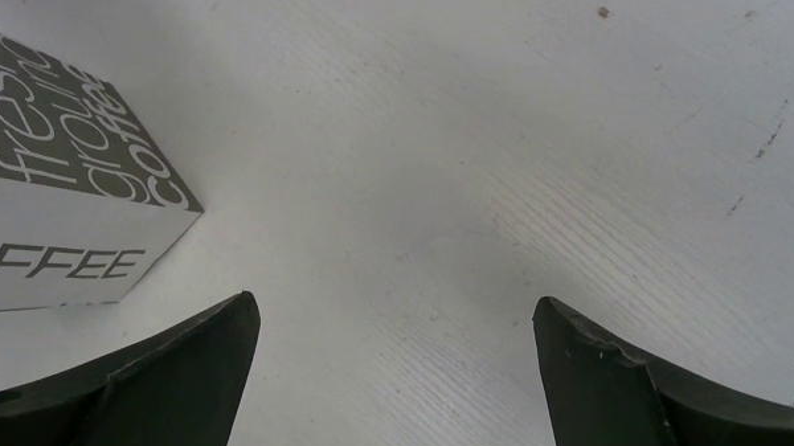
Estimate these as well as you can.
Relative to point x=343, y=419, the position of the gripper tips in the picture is higher.
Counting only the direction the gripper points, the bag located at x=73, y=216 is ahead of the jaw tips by 9 cm.
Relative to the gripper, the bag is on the left.
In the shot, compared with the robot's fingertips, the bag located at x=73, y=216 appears higher.
